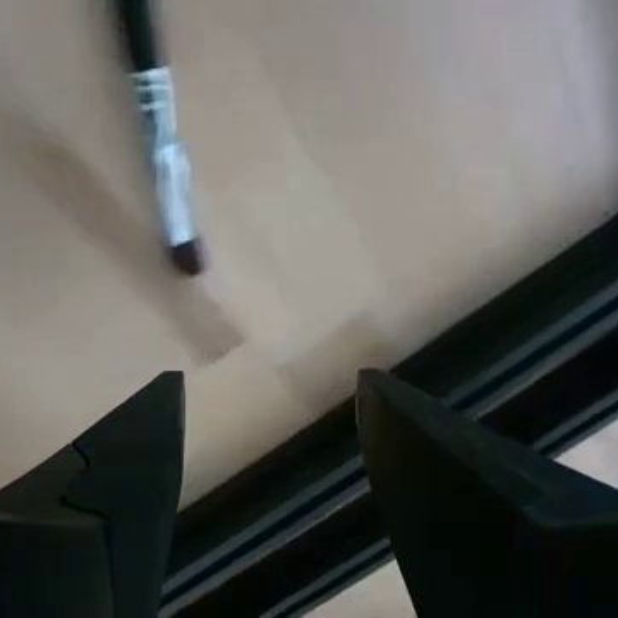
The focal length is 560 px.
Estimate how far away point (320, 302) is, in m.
0.172
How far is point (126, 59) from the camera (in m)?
0.121
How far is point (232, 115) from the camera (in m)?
0.134
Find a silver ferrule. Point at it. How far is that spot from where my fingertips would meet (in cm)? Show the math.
Where the fingertips would meet: pixel (283, 401), depth ≈ 10.9 cm
Silver ferrule: pixel (153, 79), depth ≈ 12.1 cm
Ahead = object depth - fingertip depth = 12.1 - 10.9 = 1.2 cm
Right of the fingertips ≈ -2.7 cm
Down from the fingertips ≈ -6.8 cm
Total distance = sqrt(ahead^2 + right^2 + down^2) = sqrt(1.2^2 + (-2.7)^2 + (-6.8)^2) = 7.4 cm
